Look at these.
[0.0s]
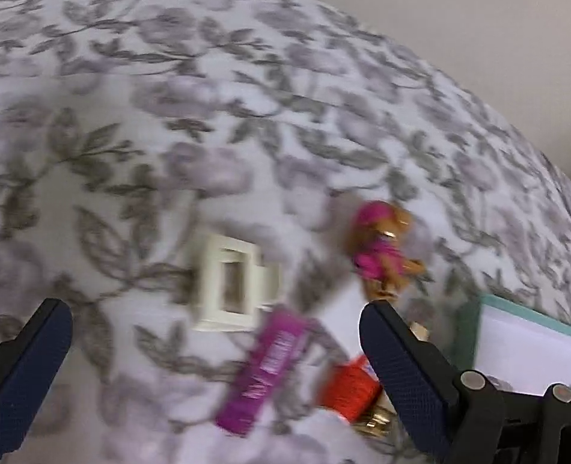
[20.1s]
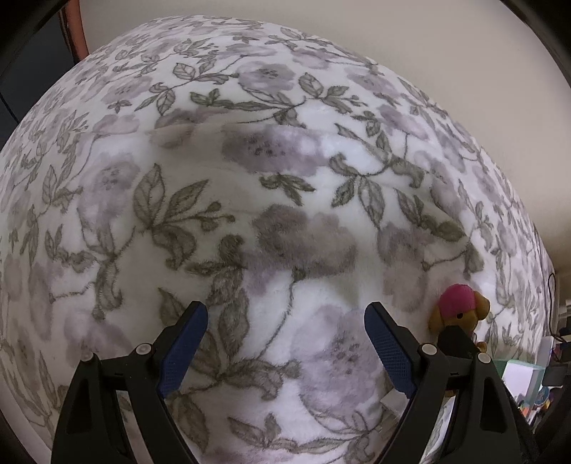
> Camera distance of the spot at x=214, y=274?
Approximately 12.2 centimetres.
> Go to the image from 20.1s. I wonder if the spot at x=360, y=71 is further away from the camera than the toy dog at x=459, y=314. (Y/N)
Y
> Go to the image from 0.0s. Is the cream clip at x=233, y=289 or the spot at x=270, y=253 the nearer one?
Going with the cream clip at x=233, y=289.
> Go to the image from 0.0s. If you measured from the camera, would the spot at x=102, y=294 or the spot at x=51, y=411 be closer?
The spot at x=51, y=411 is in front.
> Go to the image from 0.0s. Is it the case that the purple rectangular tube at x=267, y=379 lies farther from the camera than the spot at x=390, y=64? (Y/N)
N
